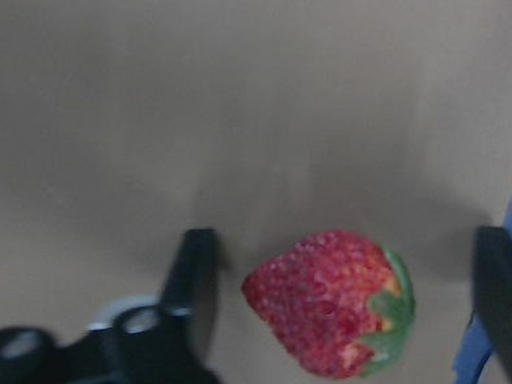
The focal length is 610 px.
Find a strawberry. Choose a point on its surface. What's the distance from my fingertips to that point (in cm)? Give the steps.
Where the fingertips would meet: at (345, 262), depth ≈ 15.9 cm
Strawberry: at (333, 299), depth ≈ 12.5 cm
Ahead = object depth - fingertip depth = 12.5 - 15.9 = -3.4 cm
Right of the fingertips ≈ -0.5 cm
Down from the fingertips ≈ -0.1 cm
Total distance = sqrt(ahead^2 + right^2 + down^2) = sqrt((-3.4)^2 + (-0.5)^2 + (-0.1)^2) = 3.4 cm
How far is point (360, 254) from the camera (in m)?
0.13
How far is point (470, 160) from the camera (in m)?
0.14
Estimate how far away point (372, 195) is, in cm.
14.3
